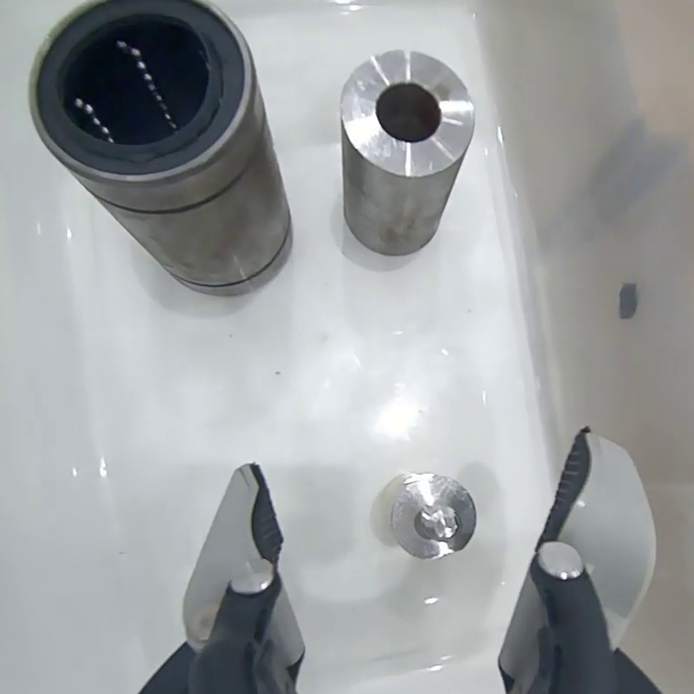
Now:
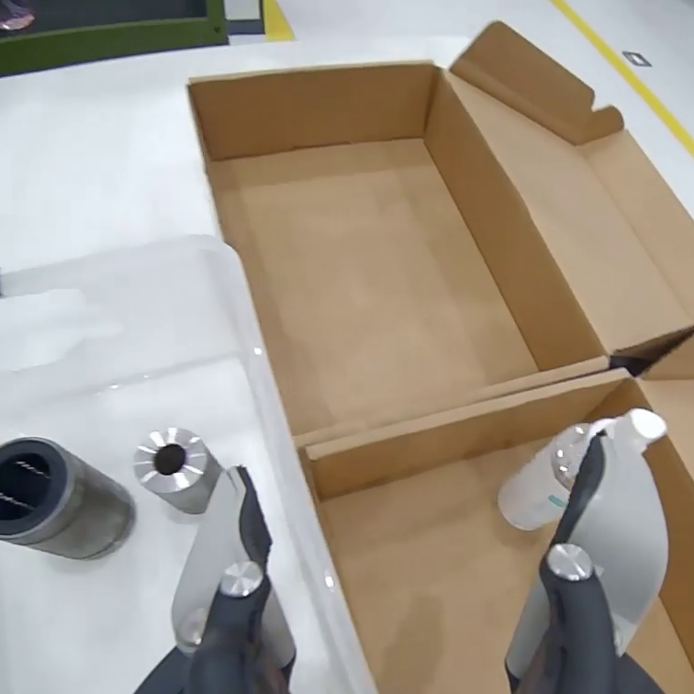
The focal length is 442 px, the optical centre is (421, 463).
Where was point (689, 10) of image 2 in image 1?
out of view
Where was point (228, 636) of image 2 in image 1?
on the gripper
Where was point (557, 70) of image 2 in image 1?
out of view
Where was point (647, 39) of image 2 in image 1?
out of view
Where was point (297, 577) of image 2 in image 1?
[526, 388]
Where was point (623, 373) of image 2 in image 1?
out of view
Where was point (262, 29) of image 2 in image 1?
out of view
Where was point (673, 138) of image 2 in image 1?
out of view
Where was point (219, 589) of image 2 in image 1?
on the gripper
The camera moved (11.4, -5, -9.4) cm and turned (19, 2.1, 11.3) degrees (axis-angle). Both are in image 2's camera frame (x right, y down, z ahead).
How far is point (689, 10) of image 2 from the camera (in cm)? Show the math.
In image 1: out of view, so can't triangulate
Estimated depth ≈ 224.3 cm
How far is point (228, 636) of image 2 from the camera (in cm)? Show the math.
In image 1: it moves with the camera, so can't triangulate
Estimated depth ≈ 7.8 cm
